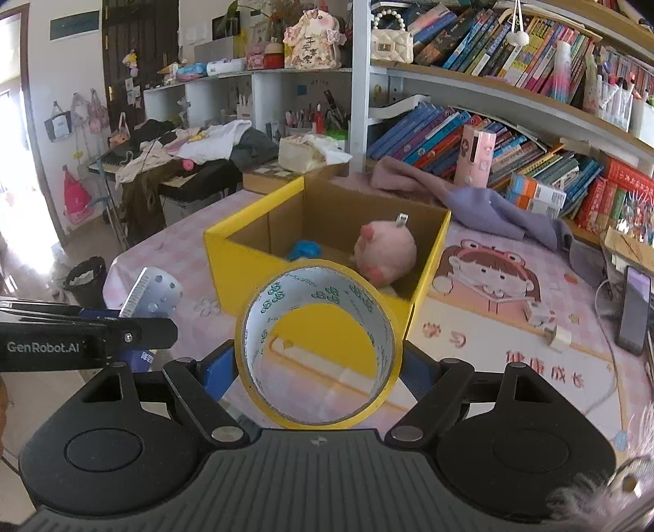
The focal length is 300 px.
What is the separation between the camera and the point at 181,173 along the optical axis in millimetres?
803

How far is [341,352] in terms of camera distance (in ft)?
1.022

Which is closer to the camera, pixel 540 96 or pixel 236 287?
pixel 236 287

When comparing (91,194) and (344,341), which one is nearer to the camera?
(344,341)

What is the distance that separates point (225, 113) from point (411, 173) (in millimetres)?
910

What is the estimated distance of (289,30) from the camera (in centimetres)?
61.7

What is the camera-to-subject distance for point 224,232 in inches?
13.65

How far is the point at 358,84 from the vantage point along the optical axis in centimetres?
63.9

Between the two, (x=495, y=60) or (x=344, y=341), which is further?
(x=495, y=60)

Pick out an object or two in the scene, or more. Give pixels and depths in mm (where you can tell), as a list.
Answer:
- open yellow box (245, 266): 316 mm
- phone (634, 311)
- purple cloth (491, 205): 566 mm
- pink plush toy (384, 254): 374 mm

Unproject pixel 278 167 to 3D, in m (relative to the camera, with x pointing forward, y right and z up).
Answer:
(0.727, -0.098, 0.263)

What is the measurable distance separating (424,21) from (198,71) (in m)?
0.876

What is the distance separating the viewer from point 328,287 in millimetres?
150

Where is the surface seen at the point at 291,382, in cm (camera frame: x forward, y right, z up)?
(30.8, -2.8, -11.5)

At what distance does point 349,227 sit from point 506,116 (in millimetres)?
638

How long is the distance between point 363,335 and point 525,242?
0.513m

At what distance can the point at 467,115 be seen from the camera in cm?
61.8

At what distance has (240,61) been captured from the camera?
893 mm
